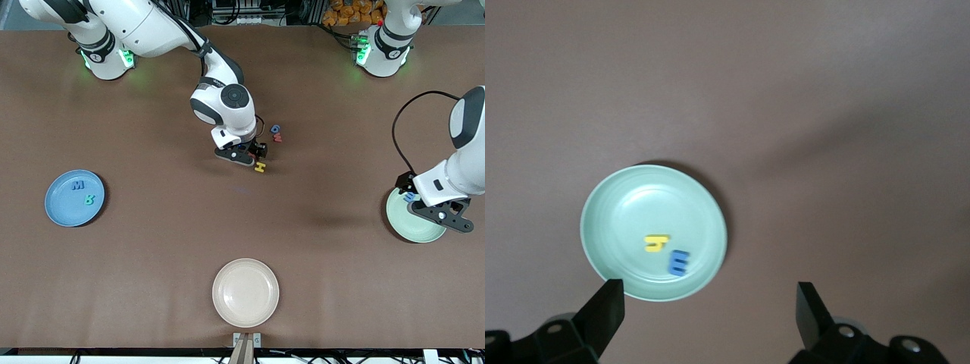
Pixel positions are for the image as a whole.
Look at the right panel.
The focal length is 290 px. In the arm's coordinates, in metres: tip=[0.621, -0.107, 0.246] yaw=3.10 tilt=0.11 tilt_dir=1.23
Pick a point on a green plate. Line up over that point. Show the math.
Green plate: at (636, 206)
Spot straight below the gripper: (728, 195)
Gap right in the image ≈ -0.129 m
Gap up in the image ≈ -0.013 m
Image right, in the arm's axes = (cos(yaw), sin(yaw)) = (cos(3.10), sin(3.10)) = (-0.999, 0.042)
Image up, in the arm's axes = (-sin(yaw), cos(yaw)) = (-0.042, -0.999)
Move = gap right * image right + gap up * image up = -0.129 * (-0.999, 0.042) + (-0.013) * (-0.042, -0.999) = (0.129, 0.008) m
Goal = tip + move = (0.621, -0.107) + (0.129, 0.008) = (0.750, -0.099) m
Distance to move = sqrt(0.129^2 + 0.008^2) = 0.129 m
Lined up before moving (within 0.02 m)? 0.129 >= 0.02, so no
